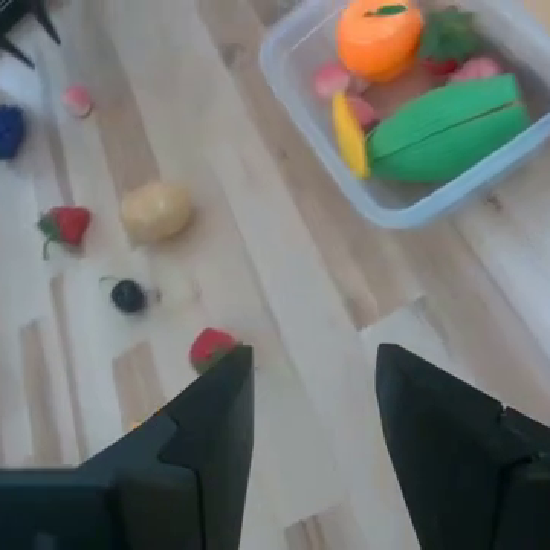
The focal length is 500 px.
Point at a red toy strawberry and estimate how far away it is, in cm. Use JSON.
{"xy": [64, 222], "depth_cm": 40.9}
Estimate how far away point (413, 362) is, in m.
0.094
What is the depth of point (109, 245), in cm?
40.9
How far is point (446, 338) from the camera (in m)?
0.269
